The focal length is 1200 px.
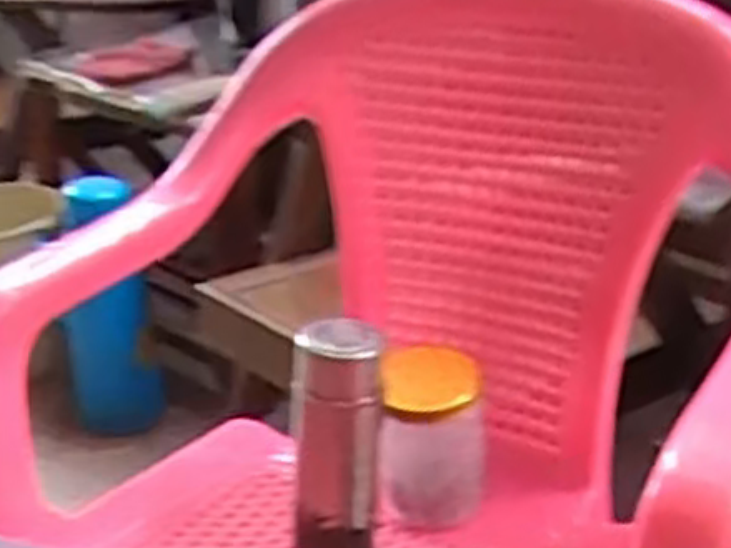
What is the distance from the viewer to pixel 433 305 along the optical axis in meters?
0.949

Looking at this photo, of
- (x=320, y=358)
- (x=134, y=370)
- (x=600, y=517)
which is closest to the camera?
(x=320, y=358)

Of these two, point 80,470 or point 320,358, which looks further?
point 80,470

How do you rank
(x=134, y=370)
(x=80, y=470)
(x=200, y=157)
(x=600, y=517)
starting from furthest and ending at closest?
(x=134, y=370), (x=80, y=470), (x=200, y=157), (x=600, y=517)

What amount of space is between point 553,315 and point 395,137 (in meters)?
0.183

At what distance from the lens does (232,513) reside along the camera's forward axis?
0.904 meters

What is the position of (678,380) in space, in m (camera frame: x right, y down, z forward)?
(0.316, 0.108, 1.225)

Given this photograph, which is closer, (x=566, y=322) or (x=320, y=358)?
(x=320, y=358)

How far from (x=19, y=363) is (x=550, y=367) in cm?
39.7

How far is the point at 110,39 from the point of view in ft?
5.750

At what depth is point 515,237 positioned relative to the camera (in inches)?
36.24

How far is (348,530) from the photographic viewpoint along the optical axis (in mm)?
844

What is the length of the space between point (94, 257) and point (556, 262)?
0.344 metres

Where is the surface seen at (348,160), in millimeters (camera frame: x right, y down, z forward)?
(-13, -88, 925)

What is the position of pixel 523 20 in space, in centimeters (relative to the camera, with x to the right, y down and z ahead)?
(11.1, -17.7, 84.3)

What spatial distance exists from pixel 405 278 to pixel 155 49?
821 millimetres

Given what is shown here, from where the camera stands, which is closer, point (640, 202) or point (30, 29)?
point (640, 202)

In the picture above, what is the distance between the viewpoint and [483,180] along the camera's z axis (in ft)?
3.047

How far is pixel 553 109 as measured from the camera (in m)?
0.872

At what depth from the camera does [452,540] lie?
89.4 cm

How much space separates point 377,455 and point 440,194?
22.1 centimetres

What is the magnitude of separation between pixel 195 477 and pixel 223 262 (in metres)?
0.854

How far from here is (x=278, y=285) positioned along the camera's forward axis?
1.352m
